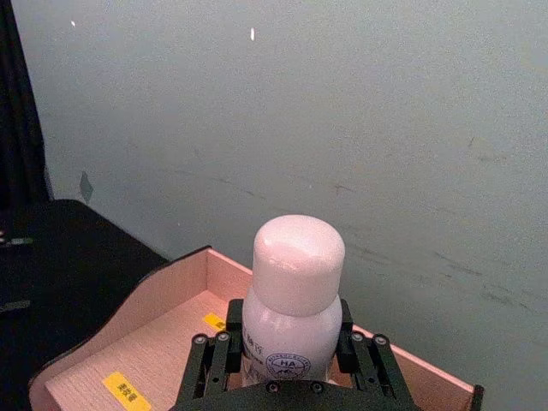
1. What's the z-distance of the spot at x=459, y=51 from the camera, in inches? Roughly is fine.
10
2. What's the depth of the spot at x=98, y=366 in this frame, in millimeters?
284
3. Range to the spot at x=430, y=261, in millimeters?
308
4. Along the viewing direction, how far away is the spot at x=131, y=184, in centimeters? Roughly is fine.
62
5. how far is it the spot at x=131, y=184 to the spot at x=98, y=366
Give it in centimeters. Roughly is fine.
40
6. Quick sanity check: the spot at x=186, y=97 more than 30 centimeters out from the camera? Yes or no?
yes
